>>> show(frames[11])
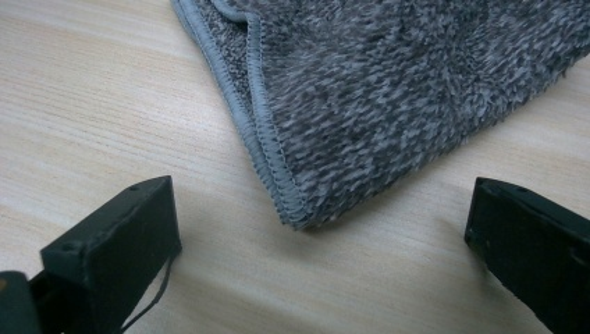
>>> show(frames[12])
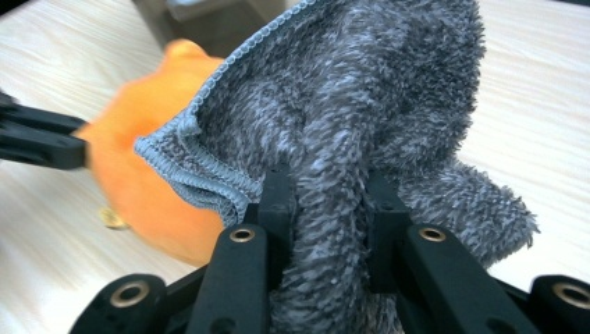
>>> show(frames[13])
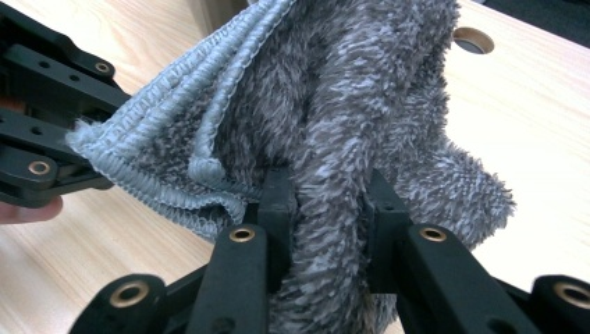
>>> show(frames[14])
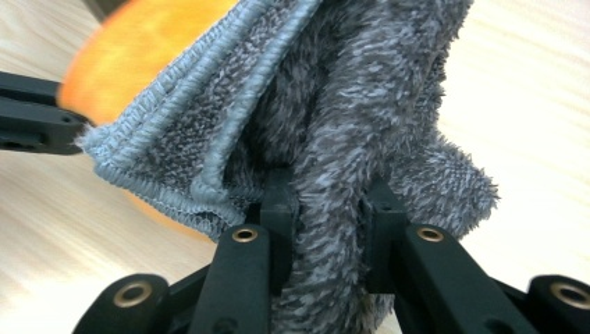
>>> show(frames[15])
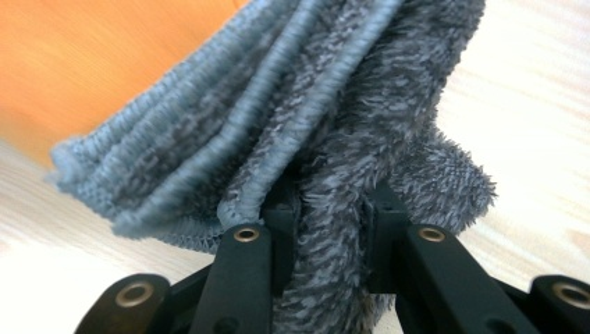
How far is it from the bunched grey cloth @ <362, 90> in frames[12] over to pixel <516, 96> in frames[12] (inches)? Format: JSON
{"estimate_in": 10.6}
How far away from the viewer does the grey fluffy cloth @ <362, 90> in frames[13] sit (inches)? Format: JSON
{"estimate_in": 3.5}
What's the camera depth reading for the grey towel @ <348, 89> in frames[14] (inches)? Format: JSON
{"estimate_in": 3.3}
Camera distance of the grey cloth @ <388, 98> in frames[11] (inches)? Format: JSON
{"estimate_in": 3.5}
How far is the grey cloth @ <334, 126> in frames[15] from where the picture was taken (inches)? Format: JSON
{"estimate_in": 3.5}
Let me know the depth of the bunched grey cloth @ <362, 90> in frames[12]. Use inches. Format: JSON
{"estimate_in": 3.7}
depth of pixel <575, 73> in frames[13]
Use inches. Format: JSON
{"estimate_in": 13.4}
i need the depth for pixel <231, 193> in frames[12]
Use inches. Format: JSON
{"estimate_in": 3.8}
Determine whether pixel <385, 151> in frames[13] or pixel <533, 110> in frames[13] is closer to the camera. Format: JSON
{"estimate": "pixel <385, 151> in frames[13]"}
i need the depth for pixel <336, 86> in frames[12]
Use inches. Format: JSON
{"estimate_in": 3.8}
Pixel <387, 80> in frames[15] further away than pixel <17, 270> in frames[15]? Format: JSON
{"estimate": false}
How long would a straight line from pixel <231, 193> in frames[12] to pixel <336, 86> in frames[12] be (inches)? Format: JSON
{"estimate_in": 1.9}
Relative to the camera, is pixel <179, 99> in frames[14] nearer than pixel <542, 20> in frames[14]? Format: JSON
{"estimate": true}
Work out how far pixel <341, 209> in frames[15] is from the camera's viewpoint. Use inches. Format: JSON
{"estimate_in": 3.2}
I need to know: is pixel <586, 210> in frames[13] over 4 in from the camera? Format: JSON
{"estimate": true}
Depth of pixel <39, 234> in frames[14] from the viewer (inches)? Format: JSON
{"estimate_in": 7.3}
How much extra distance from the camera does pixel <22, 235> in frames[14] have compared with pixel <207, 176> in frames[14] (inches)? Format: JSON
{"estimate_in": 4.1}
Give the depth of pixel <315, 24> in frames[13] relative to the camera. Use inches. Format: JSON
{"estimate_in": 3.8}
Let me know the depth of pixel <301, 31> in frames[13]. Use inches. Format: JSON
{"estimate_in": 3.7}
